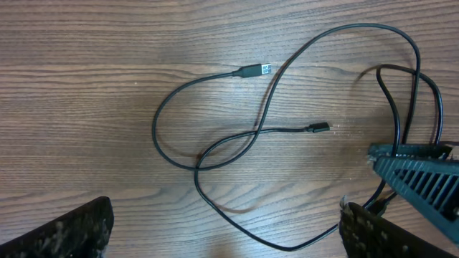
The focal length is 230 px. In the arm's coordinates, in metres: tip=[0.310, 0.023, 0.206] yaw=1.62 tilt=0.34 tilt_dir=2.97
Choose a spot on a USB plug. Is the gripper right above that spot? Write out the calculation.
USB plug: pixel (255, 70)
Spot straight below the gripper: (217, 134)
Error right in the image: about 0.047 m
Error up in the image: about 0.082 m
Image right, in the arm's axes = (cos(yaw), sin(yaw)) = (cos(1.62), sin(1.62)) = (-0.049, 0.999)
Image up, in the arm's axes = (-sin(yaw), cos(yaw)) = (-0.999, -0.049)
Move = error right * image right + error up * image up = 0.047 * (-0.049, 0.999) + 0.082 * (-0.999, -0.049) = (-0.084, 0.043) m
Target = tip + move = (0.310, 0.023) + (-0.084, 0.043) = (0.226, 0.066) m
Length of the move = sqrt((-0.084)^2 + 0.043^2) = 0.094 m
Lined up (within 0.02 m)? 0.094 >= 0.02, so no
